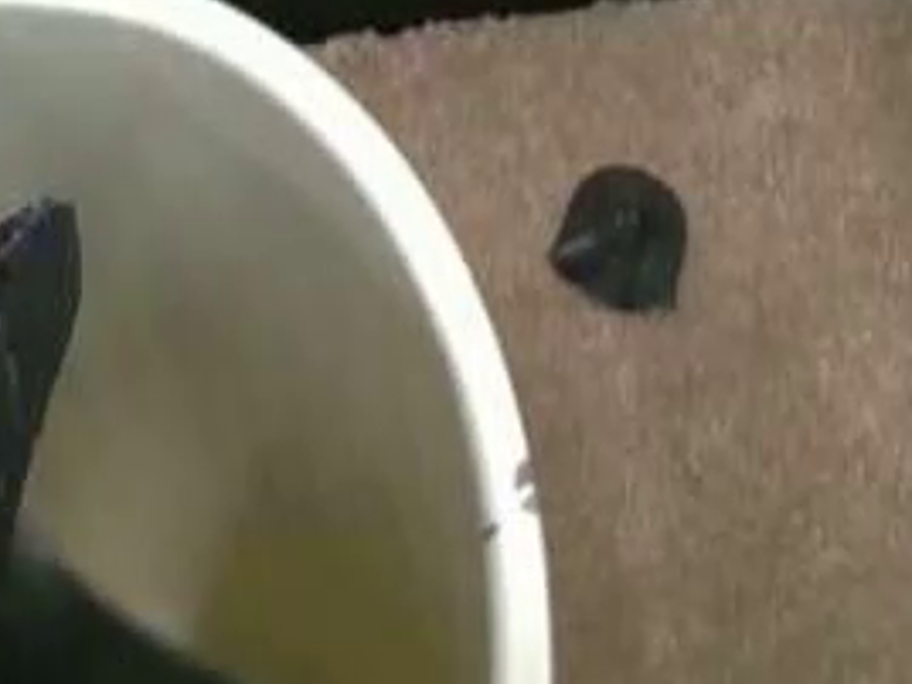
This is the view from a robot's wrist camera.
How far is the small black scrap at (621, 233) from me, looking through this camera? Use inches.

Roughly 21.5 in.

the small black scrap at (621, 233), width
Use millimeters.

62 mm wide.

